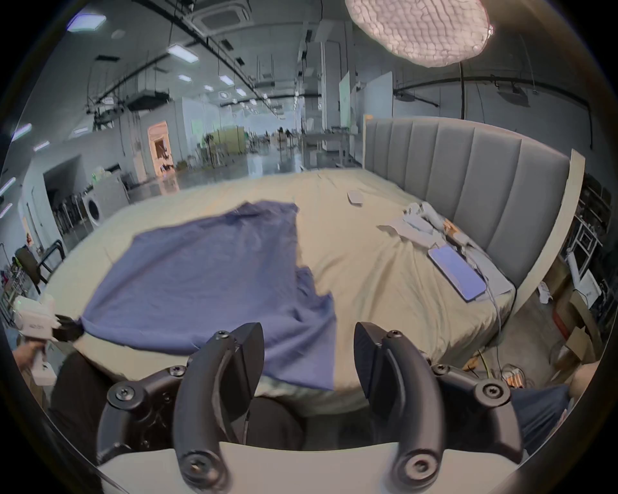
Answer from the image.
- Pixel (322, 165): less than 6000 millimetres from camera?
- Yes.
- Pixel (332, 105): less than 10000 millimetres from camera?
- Yes.
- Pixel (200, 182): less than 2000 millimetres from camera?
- No.
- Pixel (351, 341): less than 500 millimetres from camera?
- Yes.
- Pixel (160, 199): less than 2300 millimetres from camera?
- Yes.
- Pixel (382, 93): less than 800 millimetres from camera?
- No.
